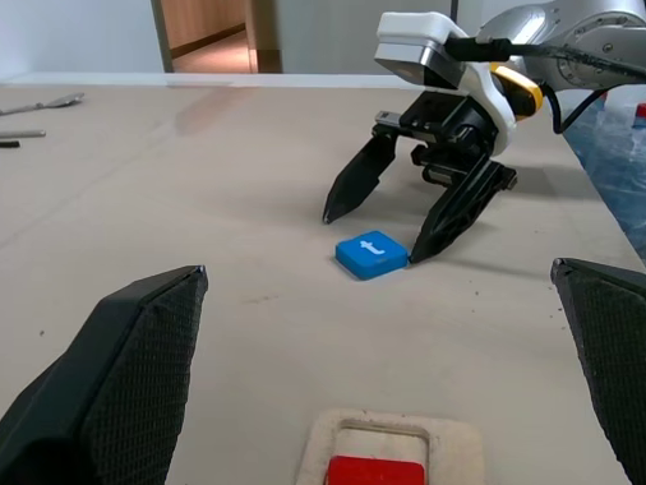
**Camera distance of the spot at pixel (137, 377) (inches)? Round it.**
3 in

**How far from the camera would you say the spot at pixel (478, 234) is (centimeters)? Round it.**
31 cm

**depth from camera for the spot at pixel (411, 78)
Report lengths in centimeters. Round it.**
29 cm

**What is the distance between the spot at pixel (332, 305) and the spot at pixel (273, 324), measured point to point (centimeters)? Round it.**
3 cm

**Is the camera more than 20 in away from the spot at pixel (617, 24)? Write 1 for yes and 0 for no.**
0

